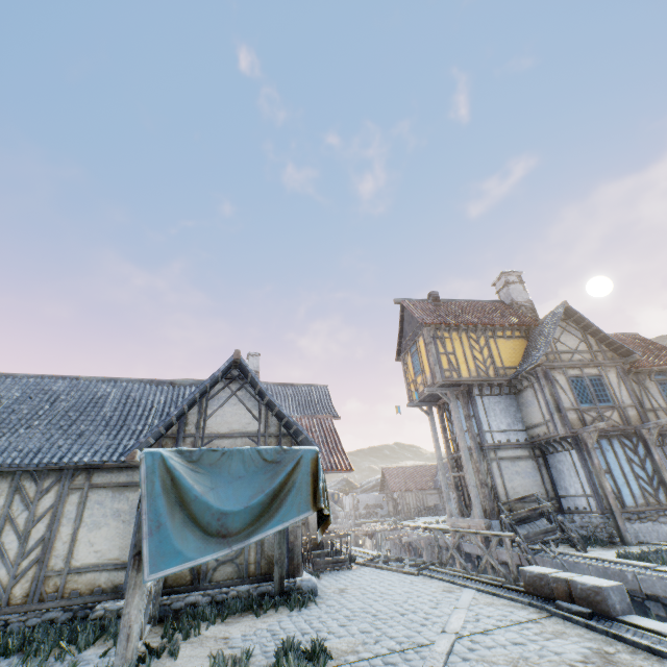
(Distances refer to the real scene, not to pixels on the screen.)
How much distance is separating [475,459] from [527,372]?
4.71m

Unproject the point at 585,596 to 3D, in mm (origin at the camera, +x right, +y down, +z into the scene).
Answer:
(4345, 4543, 5758)

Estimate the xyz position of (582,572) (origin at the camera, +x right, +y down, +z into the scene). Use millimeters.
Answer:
(7185, 6914, 9641)

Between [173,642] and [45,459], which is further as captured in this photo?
[45,459]

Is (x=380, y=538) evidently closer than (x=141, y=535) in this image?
No

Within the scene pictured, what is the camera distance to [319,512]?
621 cm

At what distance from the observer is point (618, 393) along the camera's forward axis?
1488cm

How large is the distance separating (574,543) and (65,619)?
1461 cm

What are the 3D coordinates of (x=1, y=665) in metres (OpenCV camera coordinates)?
(-5.56, 5.56, 5.59)

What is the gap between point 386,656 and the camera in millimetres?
4926

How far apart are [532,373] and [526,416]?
7.30 feet

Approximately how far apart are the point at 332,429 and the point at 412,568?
7.61m

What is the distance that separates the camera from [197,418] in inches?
388

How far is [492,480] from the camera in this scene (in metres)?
14.9

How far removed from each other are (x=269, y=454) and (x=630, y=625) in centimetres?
630

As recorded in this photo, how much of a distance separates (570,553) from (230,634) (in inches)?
411

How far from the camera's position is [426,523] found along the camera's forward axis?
28812 millimetres

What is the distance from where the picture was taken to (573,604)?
5.98 m

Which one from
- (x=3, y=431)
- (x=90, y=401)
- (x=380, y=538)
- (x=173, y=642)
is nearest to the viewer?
(x=173, y=642)

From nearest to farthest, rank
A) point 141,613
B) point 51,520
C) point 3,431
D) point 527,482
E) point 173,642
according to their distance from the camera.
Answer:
1. point 141,613
2. point 173,642
3. point 51,520
4. point 3,431
5. point 527,482

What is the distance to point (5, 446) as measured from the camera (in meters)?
8.27

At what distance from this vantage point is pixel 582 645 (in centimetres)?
479

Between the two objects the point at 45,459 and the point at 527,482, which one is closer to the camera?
the point at 45,459
